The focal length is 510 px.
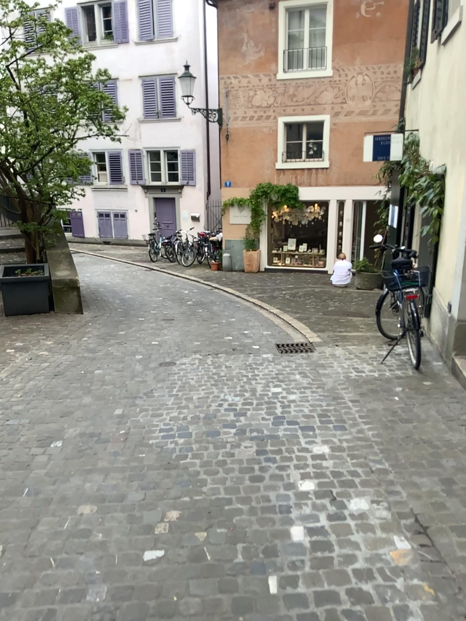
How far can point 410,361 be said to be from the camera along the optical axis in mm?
4969

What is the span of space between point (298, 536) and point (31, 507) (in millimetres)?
1395

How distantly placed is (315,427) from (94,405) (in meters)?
1.74

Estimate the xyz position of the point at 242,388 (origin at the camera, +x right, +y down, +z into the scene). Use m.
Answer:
(0.09, 0.72, 4.38)

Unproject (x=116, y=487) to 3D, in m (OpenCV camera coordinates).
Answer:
(-0.64, 1.02, 2.85)

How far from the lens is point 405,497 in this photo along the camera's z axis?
8.68 ft

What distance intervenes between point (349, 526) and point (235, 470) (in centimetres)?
79

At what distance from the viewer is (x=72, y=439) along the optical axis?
11.4 feet

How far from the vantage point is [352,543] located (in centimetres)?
230

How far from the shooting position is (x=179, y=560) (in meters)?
2.24

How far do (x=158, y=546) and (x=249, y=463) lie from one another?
0.88 metres

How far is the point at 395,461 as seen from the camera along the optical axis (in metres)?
3.03

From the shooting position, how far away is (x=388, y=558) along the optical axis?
2.19 metres

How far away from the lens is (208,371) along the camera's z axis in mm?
4852

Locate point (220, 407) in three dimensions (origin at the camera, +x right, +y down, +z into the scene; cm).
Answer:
(-9, 80, 397)

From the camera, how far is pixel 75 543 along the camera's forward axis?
7.81 feet
